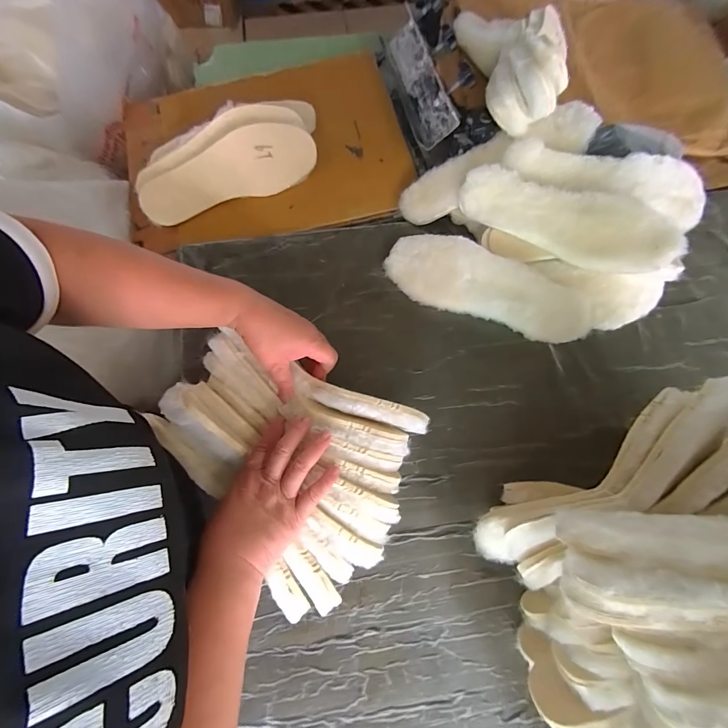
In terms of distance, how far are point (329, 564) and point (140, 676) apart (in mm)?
199

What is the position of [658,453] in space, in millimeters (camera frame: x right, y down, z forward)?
(279, 85, 337)

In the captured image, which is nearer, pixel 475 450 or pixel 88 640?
pixel 88 640

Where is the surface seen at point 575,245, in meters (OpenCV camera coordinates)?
(0.273, -0.153, 0.461)

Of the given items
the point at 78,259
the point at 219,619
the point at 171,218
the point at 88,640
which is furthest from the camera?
the point at 171,218

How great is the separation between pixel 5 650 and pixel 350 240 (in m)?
0.528

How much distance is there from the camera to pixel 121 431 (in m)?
0.240

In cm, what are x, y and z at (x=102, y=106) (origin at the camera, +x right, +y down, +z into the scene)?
(-46.2, -45.4, 63.0)

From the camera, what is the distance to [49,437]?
200 mm

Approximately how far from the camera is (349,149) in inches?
23.91

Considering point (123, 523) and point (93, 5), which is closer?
point (123, 523)

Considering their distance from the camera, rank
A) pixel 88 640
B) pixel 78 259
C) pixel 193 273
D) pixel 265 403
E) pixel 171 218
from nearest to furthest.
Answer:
1. pixel 88 640
2. pixel 78 259
3. pixel 193 273
4. pixel 265 403
5. pixel 171 218

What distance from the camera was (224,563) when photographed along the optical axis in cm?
31.1

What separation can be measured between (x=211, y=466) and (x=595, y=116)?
0.686 metres

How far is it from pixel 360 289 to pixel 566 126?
1.226 ft

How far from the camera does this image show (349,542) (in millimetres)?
375

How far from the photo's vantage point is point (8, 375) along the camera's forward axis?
199 mm

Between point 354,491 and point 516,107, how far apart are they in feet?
1.730

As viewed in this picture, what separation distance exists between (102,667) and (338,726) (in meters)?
0.357

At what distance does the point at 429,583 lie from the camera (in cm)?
44.8

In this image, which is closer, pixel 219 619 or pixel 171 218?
pixel 219 619

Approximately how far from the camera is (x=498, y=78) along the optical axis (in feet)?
1.552

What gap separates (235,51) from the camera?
2.438 feet
